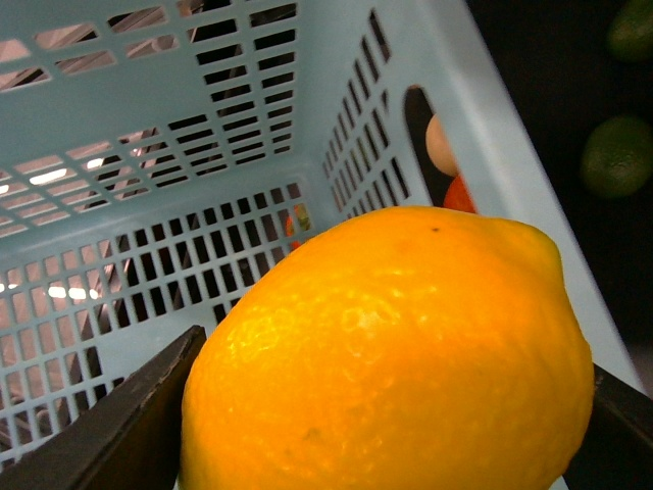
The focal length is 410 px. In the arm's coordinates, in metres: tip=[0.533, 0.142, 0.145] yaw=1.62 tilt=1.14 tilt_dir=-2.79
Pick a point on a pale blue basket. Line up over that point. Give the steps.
Pale blue basket: at (152, 153)
Where the gripper would land: (358, 341)
Offset right in the picture ≈ -0.147 m
Offset up in the picture ≈ 0.143 m
Picture right, in the arm's axes = (cos(yaw), sin(yaw)) = (cos(1.62), sin(1.62)) = (-0.049, 0.999)
Picture up, in the arm's axes = (-sin(yaw), cos(yaw)) = (-0.999, -0.049)
Move = offset right × picture right + offset up × picture up = -0.147 × (-0.049, 0.999) + 0.143 × (-0.999, -0.049) = (-0.136, -0.154) m
Target = tip + move = (0.533, 0.142) + (-0.136, -0.154) = (0.397, -0.012) m
Distance to move = √((-0.136)² + (-0.154)²) = 0.205 m
Lined up to begin with (within 0.02 m)? 0.205 ≥ 0.02, so no
